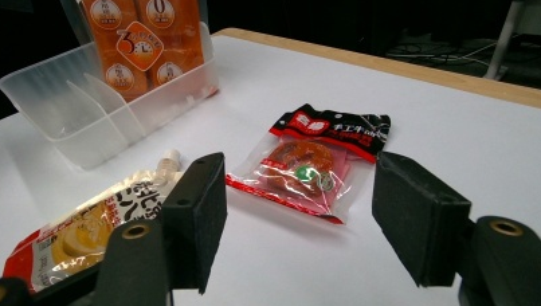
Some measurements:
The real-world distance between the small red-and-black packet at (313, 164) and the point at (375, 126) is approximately 88mm.
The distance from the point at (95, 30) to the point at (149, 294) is 425mm.
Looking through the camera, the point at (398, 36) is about 1938mm away.
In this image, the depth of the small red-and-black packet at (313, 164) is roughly 256mm.
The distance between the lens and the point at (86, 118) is 428mm.
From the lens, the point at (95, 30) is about 375mm away.
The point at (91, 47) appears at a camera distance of 402mm.
